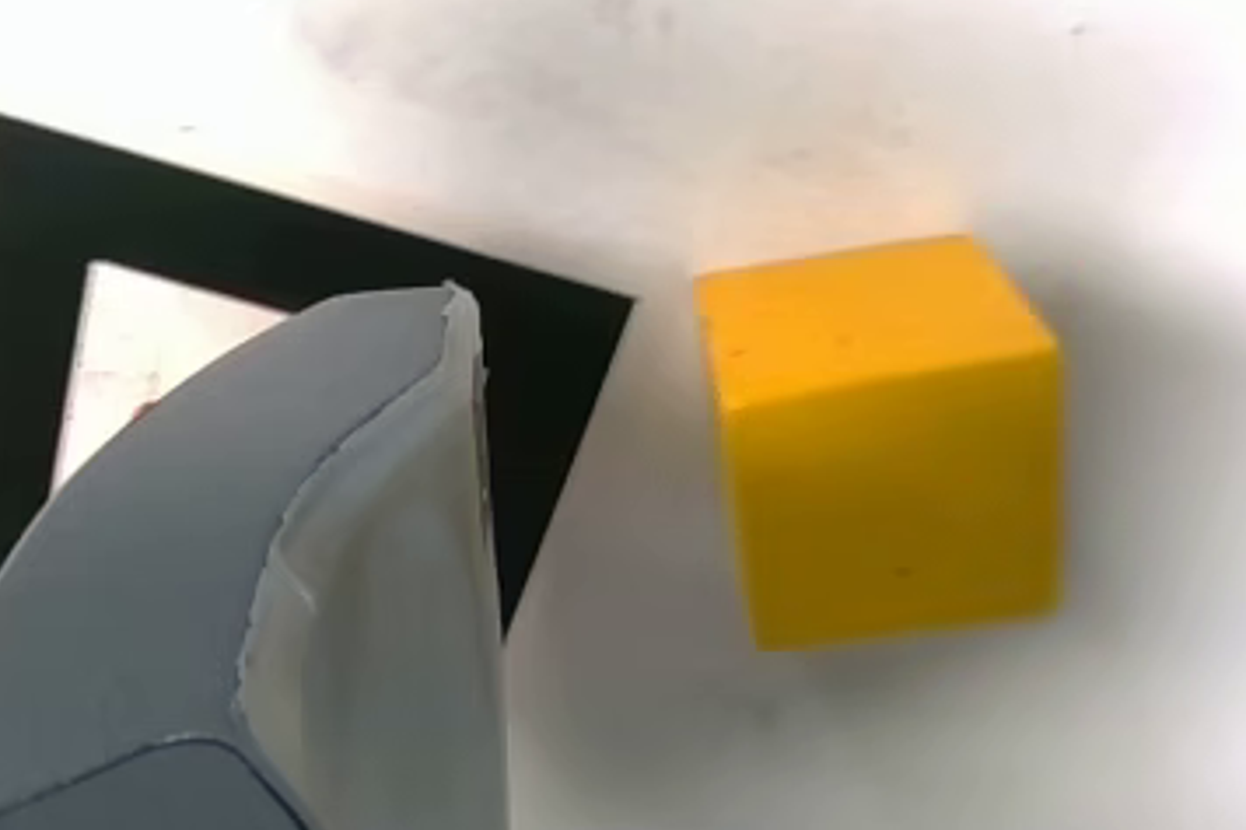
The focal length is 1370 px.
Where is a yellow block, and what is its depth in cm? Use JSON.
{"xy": [883, 376], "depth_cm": 16.4}
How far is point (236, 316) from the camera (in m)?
0.207
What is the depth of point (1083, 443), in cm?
20.9
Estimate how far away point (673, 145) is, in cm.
19.1
